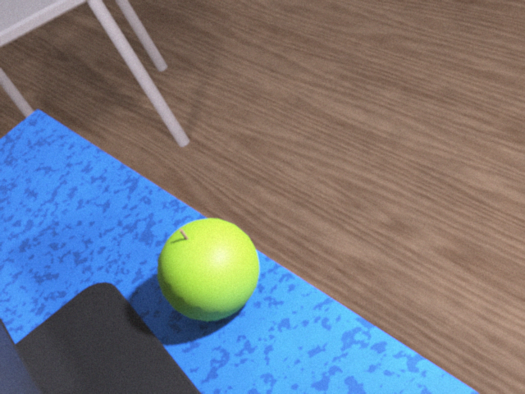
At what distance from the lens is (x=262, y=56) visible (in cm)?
218.2

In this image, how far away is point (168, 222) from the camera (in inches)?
30.42

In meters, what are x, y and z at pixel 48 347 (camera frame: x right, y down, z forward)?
(-0.177, 0.124, 0.706)

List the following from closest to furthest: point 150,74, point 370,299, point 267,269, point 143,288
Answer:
point 267,269 → point 143,288 → point 370,299 → point 150,74

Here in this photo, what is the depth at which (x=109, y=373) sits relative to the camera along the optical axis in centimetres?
65.6

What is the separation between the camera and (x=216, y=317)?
0.636 metres

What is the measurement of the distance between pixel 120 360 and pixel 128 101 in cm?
170.1

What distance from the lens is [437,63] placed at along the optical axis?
1.867 meters

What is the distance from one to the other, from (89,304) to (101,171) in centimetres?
19.5

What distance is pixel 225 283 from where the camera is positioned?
618 mm

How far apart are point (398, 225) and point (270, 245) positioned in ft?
0.857

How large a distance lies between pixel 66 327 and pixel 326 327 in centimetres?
23.4

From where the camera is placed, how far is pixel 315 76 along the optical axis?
2.022 m

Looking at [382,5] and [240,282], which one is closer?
[240,282]

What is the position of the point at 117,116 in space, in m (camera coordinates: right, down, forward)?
(-0.384, -0.212, 2.265)

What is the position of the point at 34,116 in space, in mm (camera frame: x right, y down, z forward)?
(-273, -95, 1019)

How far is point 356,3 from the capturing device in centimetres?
217.2

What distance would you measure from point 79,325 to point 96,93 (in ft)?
5.792

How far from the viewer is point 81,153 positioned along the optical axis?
3.010 ft

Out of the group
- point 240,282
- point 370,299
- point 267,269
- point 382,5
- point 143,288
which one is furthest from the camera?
point 382,5

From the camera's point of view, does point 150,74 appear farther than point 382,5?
Yes

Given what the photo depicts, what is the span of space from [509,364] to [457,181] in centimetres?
41.6

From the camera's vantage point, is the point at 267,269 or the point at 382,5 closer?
the point at 267,269
